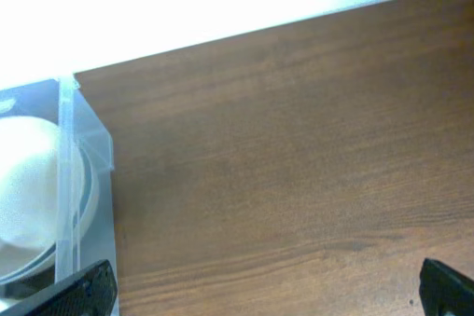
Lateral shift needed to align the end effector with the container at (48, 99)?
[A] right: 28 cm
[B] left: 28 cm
B
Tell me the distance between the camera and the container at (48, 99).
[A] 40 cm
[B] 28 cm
A
